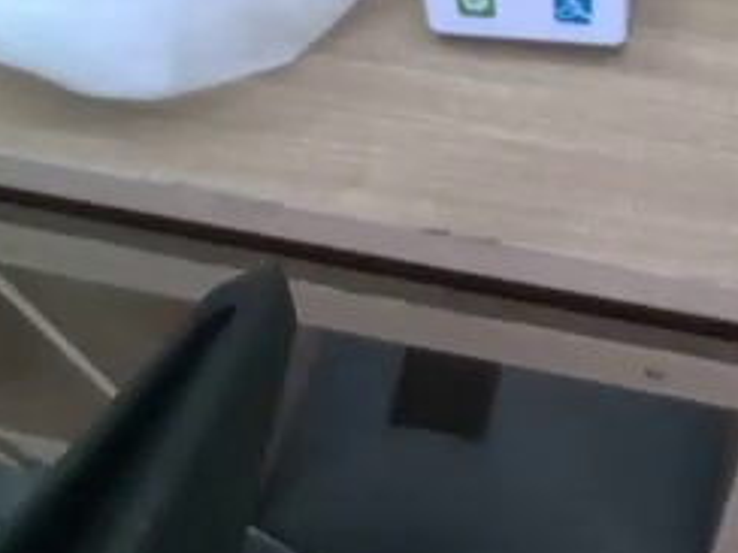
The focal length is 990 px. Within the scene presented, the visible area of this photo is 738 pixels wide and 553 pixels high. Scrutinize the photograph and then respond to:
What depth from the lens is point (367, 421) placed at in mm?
1165

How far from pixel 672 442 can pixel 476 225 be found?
737 millimetres

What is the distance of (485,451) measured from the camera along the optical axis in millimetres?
1114

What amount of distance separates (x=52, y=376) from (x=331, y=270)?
2.287 ft

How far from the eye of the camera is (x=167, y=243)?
22.27 inches

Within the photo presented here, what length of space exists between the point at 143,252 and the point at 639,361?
27.0 cm

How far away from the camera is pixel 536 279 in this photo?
17.09 inches

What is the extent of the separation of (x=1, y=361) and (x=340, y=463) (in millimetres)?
368

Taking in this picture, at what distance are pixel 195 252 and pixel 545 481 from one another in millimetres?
638

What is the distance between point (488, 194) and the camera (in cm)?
43.0

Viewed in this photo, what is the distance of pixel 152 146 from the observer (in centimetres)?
47.8

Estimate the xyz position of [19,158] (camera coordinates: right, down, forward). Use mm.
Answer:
(-151, -52, 494)

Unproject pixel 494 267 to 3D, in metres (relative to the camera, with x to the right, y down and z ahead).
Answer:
(0.056, -0.004, 0.441)

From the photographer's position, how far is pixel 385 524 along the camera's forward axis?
43.18 inches

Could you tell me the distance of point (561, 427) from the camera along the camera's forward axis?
3.638 feet

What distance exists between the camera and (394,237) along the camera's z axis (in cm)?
44.6

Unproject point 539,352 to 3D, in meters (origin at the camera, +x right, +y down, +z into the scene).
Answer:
(0.091, 0.040, 0.524)

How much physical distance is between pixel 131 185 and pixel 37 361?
736mm
